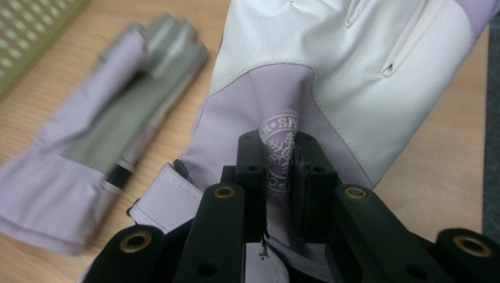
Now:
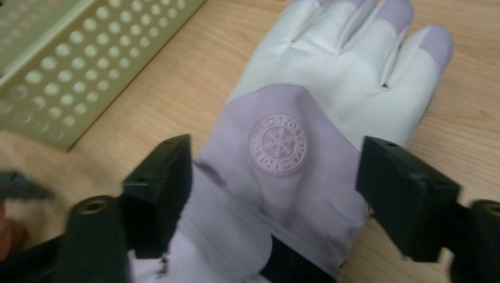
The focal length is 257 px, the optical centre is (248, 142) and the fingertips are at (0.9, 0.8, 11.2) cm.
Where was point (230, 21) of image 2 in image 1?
[94, 29]
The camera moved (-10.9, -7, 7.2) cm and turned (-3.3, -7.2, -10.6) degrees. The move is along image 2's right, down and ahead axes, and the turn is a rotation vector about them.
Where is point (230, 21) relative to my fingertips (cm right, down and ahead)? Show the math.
Match in image 1: (94, 29)
Lens distortion: small
With the camera's turn undone = (94, 29) rotated by (3.3, 7.2, 10.6) degrees = (154, -5)
Parallax in x = 154 - 230 = -76 px
Pixels from centre = 154 - 248 = -94 px
Depth = (focal length * move right - pixels from centre * move ahead) / parallax = (257 * (-10.9) - (-94) * 7.2) / (-76) = (-2801.3 - (-676.8)) / (-76) = -2124.5 / (-76) = 28.0 cm
Right of the camera = (x - centre x) * depth / focal length = (230 - 248) * 28.0 / 257 = -2.0 cm
Down from the camera = (y - centre y) * depth / focal length = (21 - 142) * 28.0 / 257 = -13.2 cm
Offset = (right, down, depth) - fingertips = (-2.0, -13.2, 28.0) - (0.9, 0.8, 11.2) = (-2.9, -14.0, 16.8) cm
Would closing now pinch that exact spot? no
